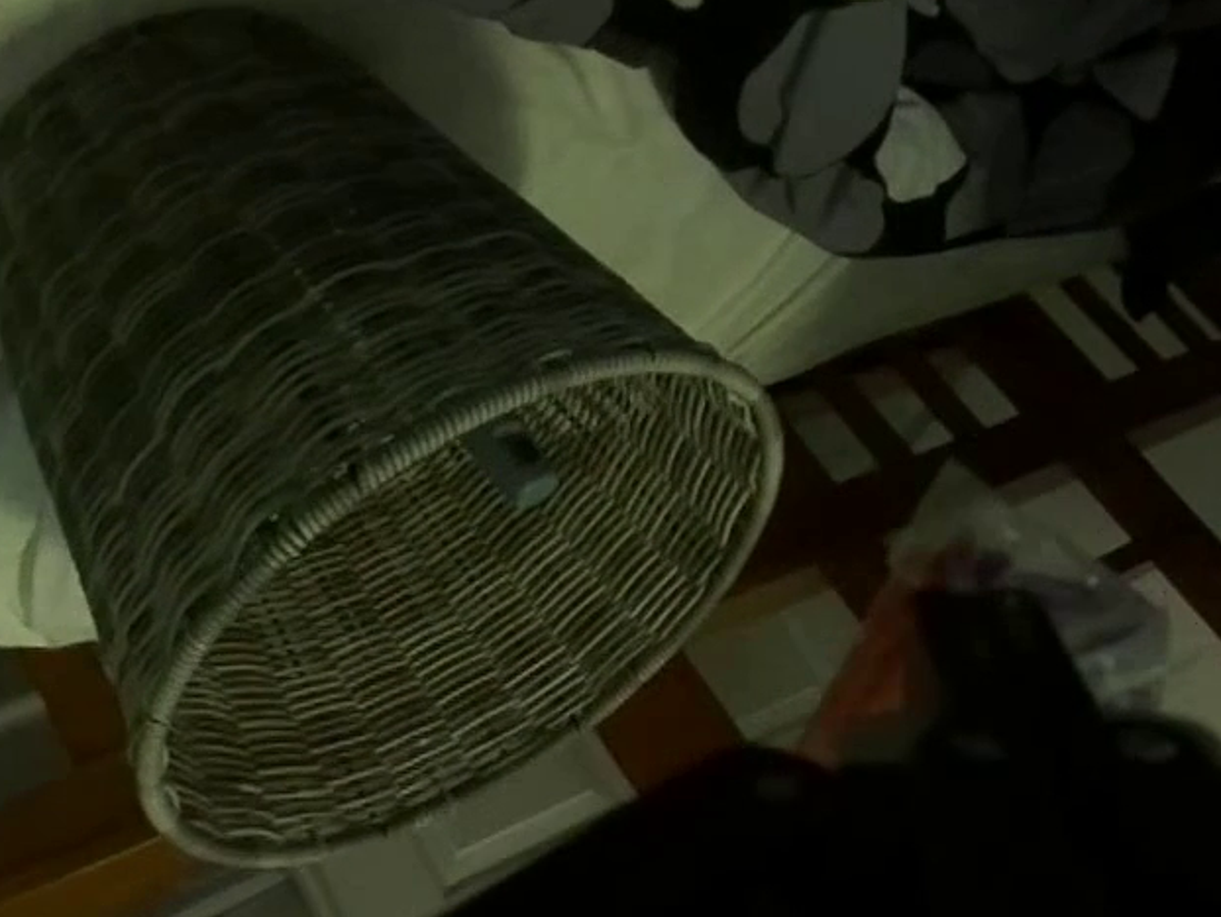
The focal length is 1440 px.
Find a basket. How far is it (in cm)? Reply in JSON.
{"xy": [264, 260], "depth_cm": 47.4}
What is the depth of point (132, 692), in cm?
44.1
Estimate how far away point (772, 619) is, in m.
1.203
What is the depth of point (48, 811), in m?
0.786
